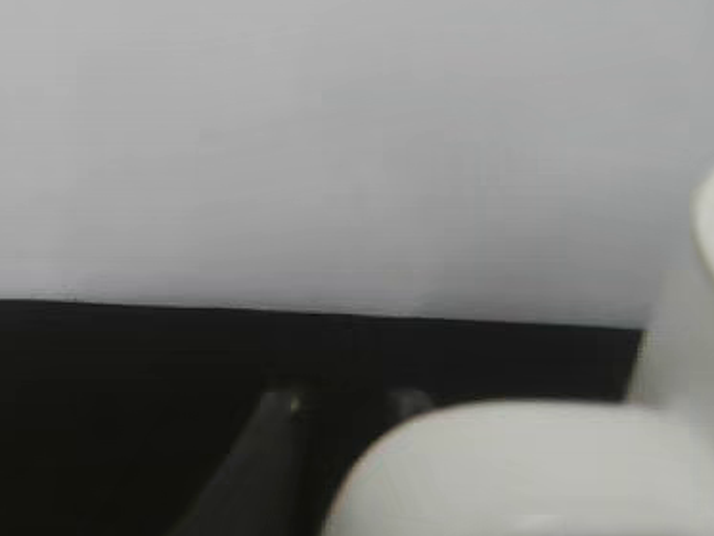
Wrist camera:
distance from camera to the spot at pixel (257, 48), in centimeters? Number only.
25.2
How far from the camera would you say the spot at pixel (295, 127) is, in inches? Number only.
10.5
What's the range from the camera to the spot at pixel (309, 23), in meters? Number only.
0.249
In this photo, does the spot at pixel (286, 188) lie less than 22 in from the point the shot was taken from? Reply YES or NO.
YES
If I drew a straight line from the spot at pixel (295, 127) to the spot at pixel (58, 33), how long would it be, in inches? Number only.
2.7
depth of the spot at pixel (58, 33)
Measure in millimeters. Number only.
249
